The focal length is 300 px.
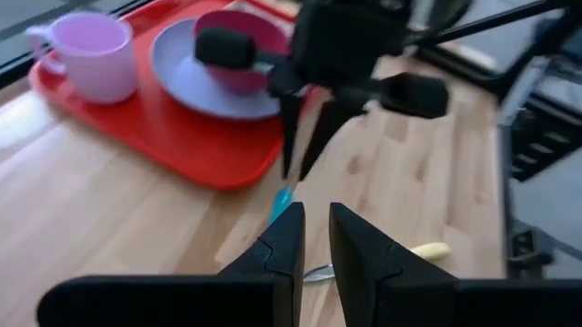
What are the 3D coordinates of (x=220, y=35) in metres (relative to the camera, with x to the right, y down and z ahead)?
(-0.048, -0.087, 0.205)

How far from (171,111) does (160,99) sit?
28 mm

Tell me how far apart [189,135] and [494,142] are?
1.893 ft

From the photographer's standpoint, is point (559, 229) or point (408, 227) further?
point (559, 229)

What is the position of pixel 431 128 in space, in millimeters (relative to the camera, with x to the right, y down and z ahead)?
(267, -66, 564)

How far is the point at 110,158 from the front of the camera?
1.227ft

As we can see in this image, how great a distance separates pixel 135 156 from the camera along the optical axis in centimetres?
38.5

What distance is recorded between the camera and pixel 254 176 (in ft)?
1.254

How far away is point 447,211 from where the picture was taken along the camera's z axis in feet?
1.491

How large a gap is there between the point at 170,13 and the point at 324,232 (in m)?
0.504

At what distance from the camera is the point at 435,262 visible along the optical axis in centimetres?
39.7

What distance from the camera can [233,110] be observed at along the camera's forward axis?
458mm

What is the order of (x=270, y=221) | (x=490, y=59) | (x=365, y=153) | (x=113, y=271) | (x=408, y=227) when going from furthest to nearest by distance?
1. (x=490, y=59)
2. (x=365, y=153)
3. (x=408, y=227)
4. (x=270, y=221)
5. (x=113, y=271)

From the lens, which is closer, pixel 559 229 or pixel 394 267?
pixel 394 267

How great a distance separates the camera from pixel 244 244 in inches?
13.81

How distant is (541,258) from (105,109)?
2.011ft

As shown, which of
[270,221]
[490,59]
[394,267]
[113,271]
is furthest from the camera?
[490,59]

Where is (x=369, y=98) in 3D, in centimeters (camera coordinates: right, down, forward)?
(5.8, -4.8, 22.2)

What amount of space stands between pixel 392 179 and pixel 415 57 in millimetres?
392

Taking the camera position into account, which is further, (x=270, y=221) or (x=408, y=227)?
(x=408, y=227)

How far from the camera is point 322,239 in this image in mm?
378

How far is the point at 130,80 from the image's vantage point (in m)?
0.405

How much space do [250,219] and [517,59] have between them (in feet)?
2.185
